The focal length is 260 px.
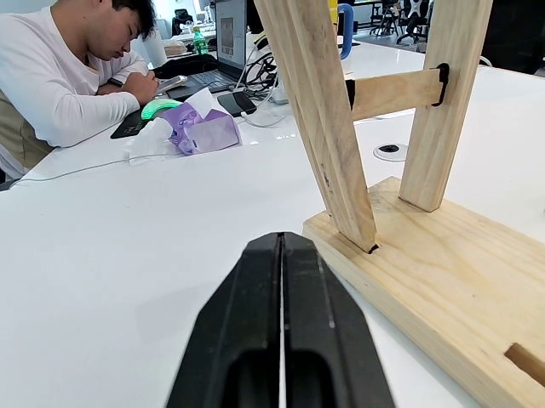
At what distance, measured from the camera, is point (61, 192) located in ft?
1.371

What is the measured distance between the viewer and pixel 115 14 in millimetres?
754

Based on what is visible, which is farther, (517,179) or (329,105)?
(517,179)

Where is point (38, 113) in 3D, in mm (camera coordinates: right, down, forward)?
(-524, -239, 561)

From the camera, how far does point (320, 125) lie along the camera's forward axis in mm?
154

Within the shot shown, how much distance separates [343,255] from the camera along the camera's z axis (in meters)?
0.212

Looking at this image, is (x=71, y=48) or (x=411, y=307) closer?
(x=411, y=307)

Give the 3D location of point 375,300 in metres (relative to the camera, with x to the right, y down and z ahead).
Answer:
(0.074, 0.060, 0.198)

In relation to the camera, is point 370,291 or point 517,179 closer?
point 370,291

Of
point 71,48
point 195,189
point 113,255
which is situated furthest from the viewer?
point 71,48

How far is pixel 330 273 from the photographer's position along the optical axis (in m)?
0.072

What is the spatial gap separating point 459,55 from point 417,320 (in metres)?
0.177

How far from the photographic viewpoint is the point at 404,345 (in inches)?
7.00

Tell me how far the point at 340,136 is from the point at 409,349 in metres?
0.149

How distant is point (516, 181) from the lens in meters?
0.308

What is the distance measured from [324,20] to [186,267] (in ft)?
0.745

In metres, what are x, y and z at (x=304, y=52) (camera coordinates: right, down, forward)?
(0.013, -0.084, 0.128)

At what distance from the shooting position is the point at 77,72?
2.475 ft

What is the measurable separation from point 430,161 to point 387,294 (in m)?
0.121

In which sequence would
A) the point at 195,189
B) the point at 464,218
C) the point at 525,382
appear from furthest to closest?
the point at 195,189 > the point at 464,218 > the point at 525,382

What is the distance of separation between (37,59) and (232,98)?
0.459m

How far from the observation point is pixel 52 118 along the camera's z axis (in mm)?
562

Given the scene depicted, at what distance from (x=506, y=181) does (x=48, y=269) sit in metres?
0.534
